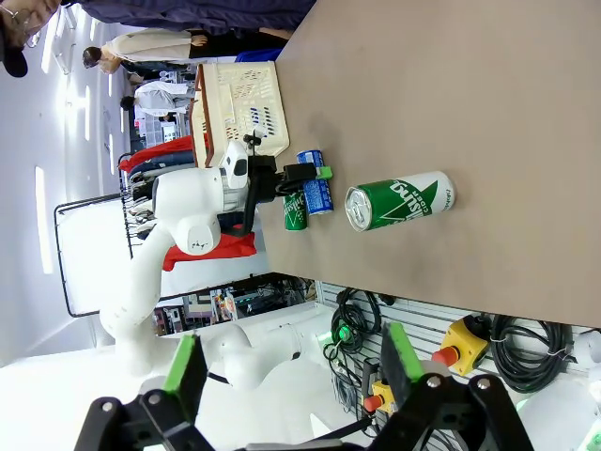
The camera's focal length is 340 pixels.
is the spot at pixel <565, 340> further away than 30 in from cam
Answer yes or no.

No

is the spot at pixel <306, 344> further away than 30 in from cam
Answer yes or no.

Yes

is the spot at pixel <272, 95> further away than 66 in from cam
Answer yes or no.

No

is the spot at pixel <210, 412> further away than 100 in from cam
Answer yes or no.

No

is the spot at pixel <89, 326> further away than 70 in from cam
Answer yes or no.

Yes

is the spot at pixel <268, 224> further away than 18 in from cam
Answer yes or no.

Yes

